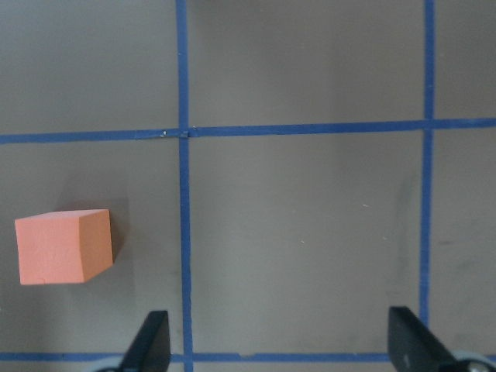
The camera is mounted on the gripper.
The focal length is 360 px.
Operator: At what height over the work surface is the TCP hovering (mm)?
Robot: ~207 millimeters
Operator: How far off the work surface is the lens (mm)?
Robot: ~364 millimeters
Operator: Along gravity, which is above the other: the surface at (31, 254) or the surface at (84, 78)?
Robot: the surface at (31, 254)
